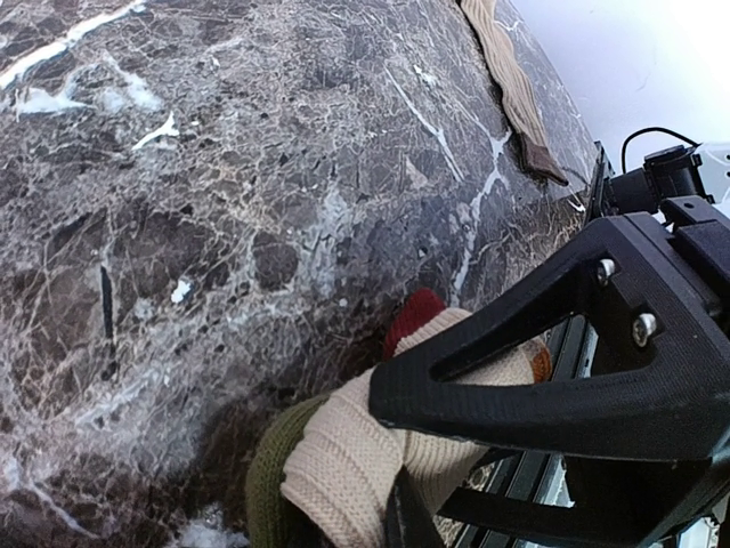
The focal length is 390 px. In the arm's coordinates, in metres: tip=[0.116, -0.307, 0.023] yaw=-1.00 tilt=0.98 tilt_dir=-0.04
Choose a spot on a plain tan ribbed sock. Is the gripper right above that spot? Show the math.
Plain tan ribbed sock: at (340, 470)
Where the gripper would land: (364, 482)
Error right in the image ≈ -0.020 m
Error up in the image ≈ 0.008 m
Image right, in the arm's axes = (cos(yaw), sin(yaw)) = (cos(-1.00), sin(-1.00)) = (0.540, -0.841)
Image up, in the arm's axes = (-sin(yaw), cos(yaw)) = (0.841, 0.540)
Move = error right · image right + error up · image up = -0.020 · (0.540, -0.841) + 0.008 · (0.841, 0.540) = (-0.004, 0.021) m
New position = tip + move = (0.116, -0.307) + (-0.004, 0.021) = (0.112, -0.286) m
Distance to move = √((-0.004)² + 0.021²) = 0.021 m
Lined up (within 0.02 m)? 0.021 ≥ 0.02, so no
